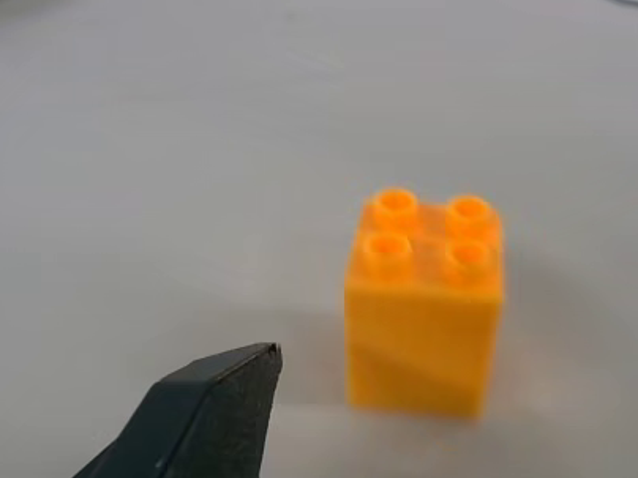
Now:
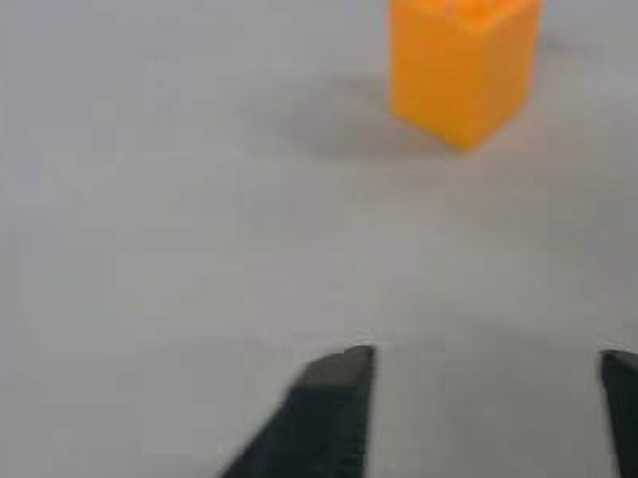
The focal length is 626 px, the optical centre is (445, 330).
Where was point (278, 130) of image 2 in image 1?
[214, 276]
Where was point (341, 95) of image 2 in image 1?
[298, 250]
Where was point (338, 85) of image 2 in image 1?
[300, 239]
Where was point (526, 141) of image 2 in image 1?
hidden
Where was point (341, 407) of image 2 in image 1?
on the gripper
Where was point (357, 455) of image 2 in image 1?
on the gripper
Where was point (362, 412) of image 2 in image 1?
on the gripper
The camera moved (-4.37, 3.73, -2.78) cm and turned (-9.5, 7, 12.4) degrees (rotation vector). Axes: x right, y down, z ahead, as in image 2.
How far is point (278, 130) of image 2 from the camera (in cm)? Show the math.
In image 1: (214, 276)
Lens distortion: small
Corrected for the turn = (214, 276) rotated by (9.5, -7, -12.4) degrees = (98, 228)
Disparity in x = 98 - 278 = -180 px
Pixels from centre = 98 - 445 = -347 px
Depth = (focal length * move right - pixels from centre * move ahead) / disparity = (626 * (-4.37) - (-347) * (-2.78)) / (-180) = (-2735.62 - 964.66) / (-180) = -3700.28 / (-180) = 20.6 cm
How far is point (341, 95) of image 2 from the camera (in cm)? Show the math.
In image 1: (298, 250)
Lens distortion: small
Corrected for the turn = (298, 250) rotated by (9.5, -7, -12.4) degrees = (182, 182)
Disparity in x = 182 - 341 = -159 px
Pixels from centre = 182 - 445 = -263 px
Depth = (focal length * move right - pixels from centre * move ahead) / disparity = (626 * (-4.37) - (-263) * (-2.78)) / (-159) = (-2735.62 - 731.14) / (-159) = -3466.76 / (-159) = 21.8 cm
